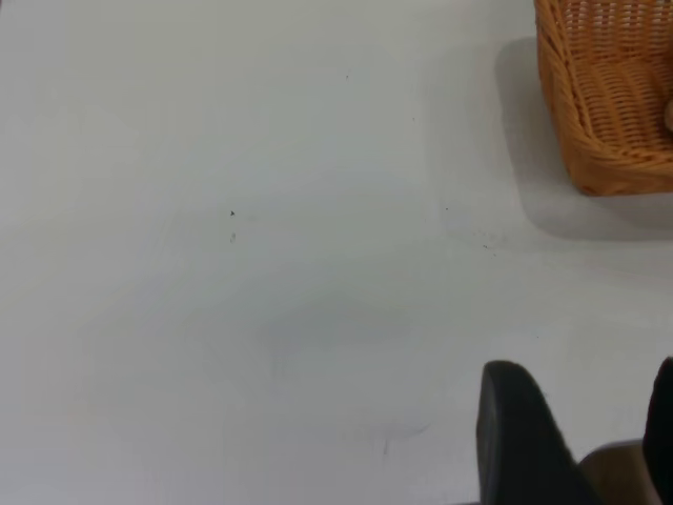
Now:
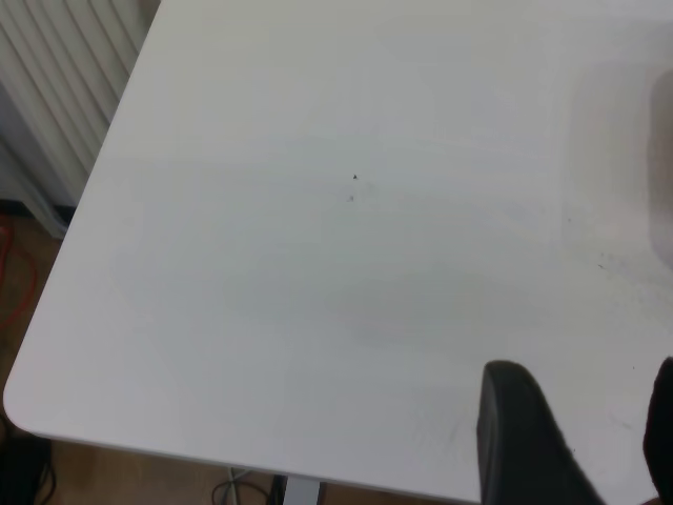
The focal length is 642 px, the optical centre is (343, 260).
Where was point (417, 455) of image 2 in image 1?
[355, 476]
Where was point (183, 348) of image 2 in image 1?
[89, 434]
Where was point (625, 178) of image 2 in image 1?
[488, 156]
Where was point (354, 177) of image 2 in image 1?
[232, 213]
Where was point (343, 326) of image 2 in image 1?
[253, 366]
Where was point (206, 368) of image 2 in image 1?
[119, 448]
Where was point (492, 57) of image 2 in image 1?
[339, 65]
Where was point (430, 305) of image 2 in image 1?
[335, 323]
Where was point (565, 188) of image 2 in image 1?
[436, 178]
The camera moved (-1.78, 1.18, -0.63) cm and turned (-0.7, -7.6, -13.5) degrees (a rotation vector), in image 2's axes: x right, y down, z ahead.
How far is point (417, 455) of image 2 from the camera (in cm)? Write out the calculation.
In image 1: (355, 476)
Lens distortion: small
With the camera's turn undone = (355, 476) rotated by (0.7, 7.6, 13.5) degrees = (390, 475)
Disparity in x = 390 - 417 = -27 px
Pixels from centre = 390 - 343 = 47 px
Depth = (focal length · move right - pixels from centre · move ahead) / disparity = (642 · (-1.78) - 47 · (-0.63)) / (-27) = (-1142.76 - (-29.61)) / (-27) = -1113.15 / (-27) = 41.2 cm
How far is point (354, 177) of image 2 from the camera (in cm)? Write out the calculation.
In image 1: (232, 213)
Lens distortion: small
With the camera's turn undone = (232, 213) rotated by (0.7, 7.6, 13.5) degrees = (332, 191)
Disparity in x = 332 - 354 = -22 px
Pixels from centre = 332 - 343 = -11 px
Depth = (focal length · move right - pixels from centre · move ahead) / disparity = (642 · (-1.78) - (-11) · (-0.63)) / (-22) = (-1142.76 - 6.93) / (-22) = -1149.69 / (-22) = 52.3 cm
